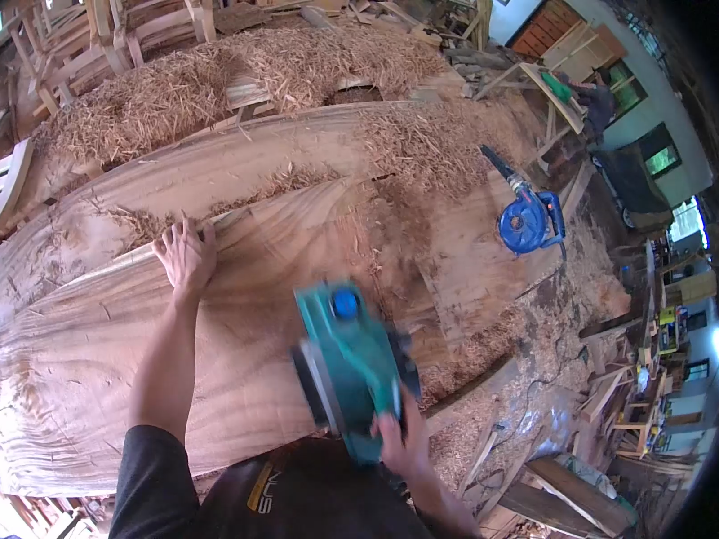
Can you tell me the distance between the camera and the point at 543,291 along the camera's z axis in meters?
2.056

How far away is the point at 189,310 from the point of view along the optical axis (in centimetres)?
34.6

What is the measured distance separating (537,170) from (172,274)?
3.447 m

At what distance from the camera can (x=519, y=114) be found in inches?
109.73

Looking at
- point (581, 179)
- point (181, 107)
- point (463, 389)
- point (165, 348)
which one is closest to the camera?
point (165, 348)

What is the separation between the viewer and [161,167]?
1.549ft

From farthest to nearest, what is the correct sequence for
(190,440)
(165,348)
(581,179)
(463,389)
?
1. (581,179)
2. (463,389)
3. (190,440)
4. (165,348)

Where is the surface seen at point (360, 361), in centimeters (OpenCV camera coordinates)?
(0.3, 11.4, 33.1)

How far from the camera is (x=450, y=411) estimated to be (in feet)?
4.332

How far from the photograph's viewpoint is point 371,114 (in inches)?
27.49

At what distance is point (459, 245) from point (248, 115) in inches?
34.86

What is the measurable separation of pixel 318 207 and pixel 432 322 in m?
0.317

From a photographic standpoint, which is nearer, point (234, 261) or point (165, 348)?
point (165, 348)

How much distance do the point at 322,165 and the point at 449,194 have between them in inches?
13.52

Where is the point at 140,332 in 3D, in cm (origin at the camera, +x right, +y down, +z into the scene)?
(-37.6, 10.9, 35.7)

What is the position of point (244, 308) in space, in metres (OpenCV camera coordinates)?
(-0.193, 0.066, 0.435)

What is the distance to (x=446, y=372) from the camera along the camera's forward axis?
1.502 m

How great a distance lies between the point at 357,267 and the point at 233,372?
0.941ft

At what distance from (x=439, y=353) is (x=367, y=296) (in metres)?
0.187

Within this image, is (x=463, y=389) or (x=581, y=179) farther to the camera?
(x=581, y=179)

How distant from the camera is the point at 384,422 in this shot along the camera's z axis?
299mm

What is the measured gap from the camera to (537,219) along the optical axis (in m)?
0.607
